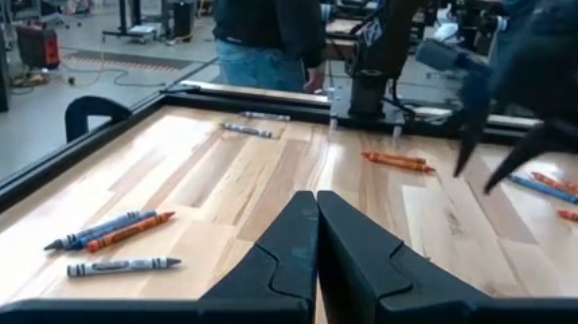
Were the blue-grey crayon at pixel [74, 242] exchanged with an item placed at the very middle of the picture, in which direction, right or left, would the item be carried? left
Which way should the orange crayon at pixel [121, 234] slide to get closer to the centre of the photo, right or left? right
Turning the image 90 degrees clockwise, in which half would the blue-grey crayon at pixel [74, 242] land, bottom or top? top
